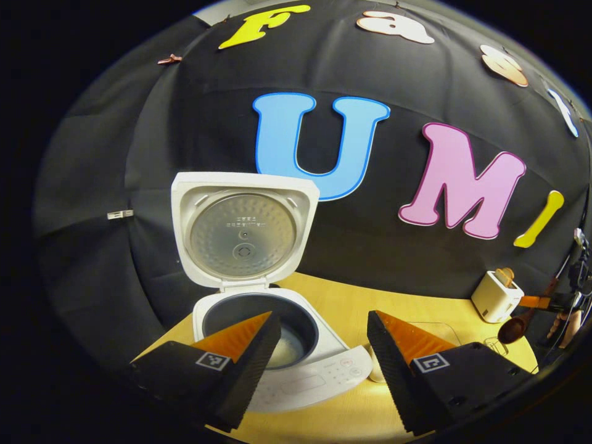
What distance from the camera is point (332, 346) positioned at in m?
0.258

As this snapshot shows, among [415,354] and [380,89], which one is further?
[380,89]

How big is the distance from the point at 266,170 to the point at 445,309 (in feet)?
2.654

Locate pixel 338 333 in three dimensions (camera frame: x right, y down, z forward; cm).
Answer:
(10.4, 34.2, 44.6)

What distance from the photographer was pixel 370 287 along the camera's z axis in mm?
625

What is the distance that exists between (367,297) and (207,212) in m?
0.586

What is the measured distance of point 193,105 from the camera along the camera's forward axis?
1.539 feet

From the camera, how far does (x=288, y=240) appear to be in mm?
373

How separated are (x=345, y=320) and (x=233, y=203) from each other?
18.62 inches

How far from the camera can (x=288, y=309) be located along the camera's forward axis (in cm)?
36.4

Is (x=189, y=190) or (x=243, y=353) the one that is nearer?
(x=243, y=353)

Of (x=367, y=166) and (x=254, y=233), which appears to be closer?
(x=254, y=233)

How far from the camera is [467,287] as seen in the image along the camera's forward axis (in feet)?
1.633

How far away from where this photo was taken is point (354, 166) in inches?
17.16

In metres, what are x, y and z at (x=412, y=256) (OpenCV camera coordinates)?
(0.349, 0.117, 0.512)

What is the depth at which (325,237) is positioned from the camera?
568mm

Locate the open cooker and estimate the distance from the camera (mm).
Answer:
(252, 290), 383 mm

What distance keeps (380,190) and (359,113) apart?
22.0 cm
